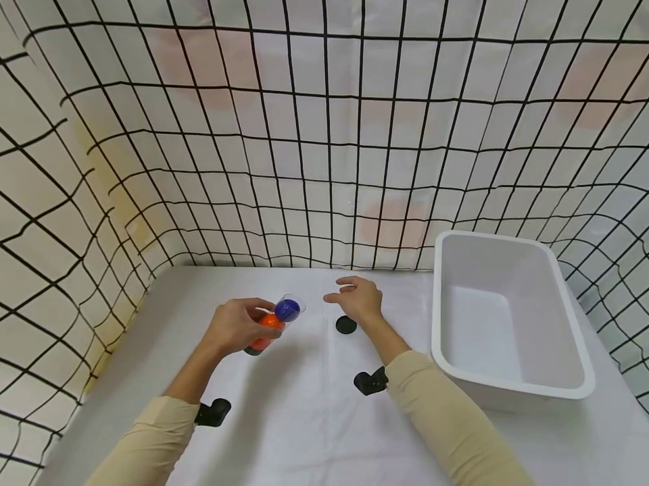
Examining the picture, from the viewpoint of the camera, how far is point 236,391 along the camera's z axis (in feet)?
2.024

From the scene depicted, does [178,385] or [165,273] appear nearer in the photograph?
[178,385]

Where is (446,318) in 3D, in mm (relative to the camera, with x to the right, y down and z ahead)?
(252, 173, 655)

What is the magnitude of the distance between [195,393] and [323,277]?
434 millimetres

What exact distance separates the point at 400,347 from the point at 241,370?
1.122 feet

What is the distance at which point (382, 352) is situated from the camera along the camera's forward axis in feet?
1.518

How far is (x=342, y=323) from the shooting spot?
691mm

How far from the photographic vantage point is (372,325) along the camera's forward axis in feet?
1.586

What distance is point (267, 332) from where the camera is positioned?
0.531 m

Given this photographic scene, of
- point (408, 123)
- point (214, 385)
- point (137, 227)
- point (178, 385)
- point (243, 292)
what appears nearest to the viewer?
point (178, 385)

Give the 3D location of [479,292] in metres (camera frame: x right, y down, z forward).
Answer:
(0.359, 0.128, 0.726)

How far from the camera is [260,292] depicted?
784 mm

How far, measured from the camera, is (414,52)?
1.454ft

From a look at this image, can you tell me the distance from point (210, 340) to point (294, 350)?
0.844 feet

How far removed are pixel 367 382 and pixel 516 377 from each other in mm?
348

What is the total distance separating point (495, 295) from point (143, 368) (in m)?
0.753

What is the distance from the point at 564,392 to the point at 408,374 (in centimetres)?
21.6

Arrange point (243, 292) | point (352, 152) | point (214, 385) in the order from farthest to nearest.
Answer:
1. point (243, 292)
2. point (214, 385)
3. point (352, 152)

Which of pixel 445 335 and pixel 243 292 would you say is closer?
pixel 445 335

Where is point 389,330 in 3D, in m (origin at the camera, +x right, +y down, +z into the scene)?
(0.096, 0.144, 0.473)

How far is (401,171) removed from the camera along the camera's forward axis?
1.894 ft

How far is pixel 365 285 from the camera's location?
22.65 inches
